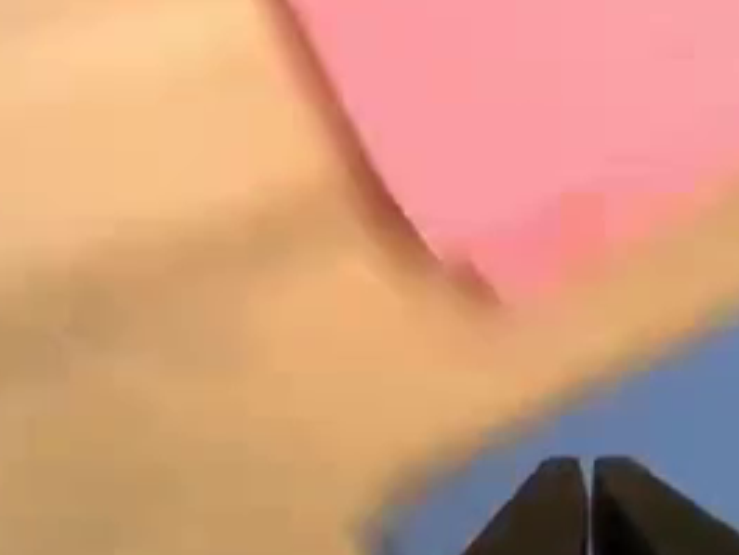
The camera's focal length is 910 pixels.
By my estimate, pixel (706, 369) is 196 mm from the camera.
Along the camera's viewing axis, pixel (358, 277) is 175 mm out.
The camera sees pixel (698, 85) at a depth of 205 mm.
From where the picture was taken, pixel (218, 126) is about 171 mm away.
Measured from the camera, pixel (631, 62) is 200 mm away.
